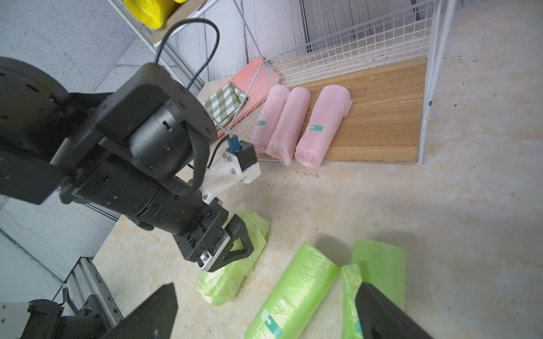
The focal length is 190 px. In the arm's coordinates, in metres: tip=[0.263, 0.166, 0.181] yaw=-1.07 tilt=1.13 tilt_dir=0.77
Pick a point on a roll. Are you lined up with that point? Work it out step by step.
Roll: at (281, 146)
Going straight down, the gripper lands at: (341, 306)
Error right in the picture ≈ -0.041 m
Error up in the picture ≈ 0.202 m
Picture right, in the arm's axes = (cos(yaw), sin(yaw)) = (cos(-1.07), sin(-1.07)) = (0.480, -0.877)
Picture up, in the arm's axes = (-sin(yaw), cos(yaw)) = (0.877, 0.480)
Move = error right · picture right + error up · picture up = -0.041 · (0.480, -0.877) + 0.202 · (0.877, 0.480) = (0.157, 0.133) m
New position = tip + move = (0.263, 0.166) + (0.157, 0.133) = (0.420, 0.299) m
Length of the move = √(0.157² + 0.133²) = 0.206 m
Lined up (within 0.02 m)? 0.206 ≥ 0.02, so no
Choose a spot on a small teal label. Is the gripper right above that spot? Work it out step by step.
Small teal label: at (268, 319)
Going straight down, the gripper lands at: (341, 306)
Error right in the picture ≈ -0.070 m
Error up in the picture ≈ -0.013 m
Picture right, in the arm's axes = (cos(yaw), sin(yaw)) = (cos(-1.07), sin(-1.07)) = (0.480, -0.877)
Picture up, in the arm's axes = (-sin(yaw), cos(yaw)) = (0.877, 0.480)
Move = error right · picture right + error up · picture up = -0.070 · (0.480, -0.877) + (-0.013) · (0.877, 0.480) = (-0.045, 0.055) m
New position = tip + move = (0.263, 0.166) + (-0.045, 0.055) = (0.218, 0.221) m
Length of the move = √((-0.045)² + 0.055²) = 0.071 m
Lined up (within 0.02 m)? 0.071 ≥ 0.02, so no
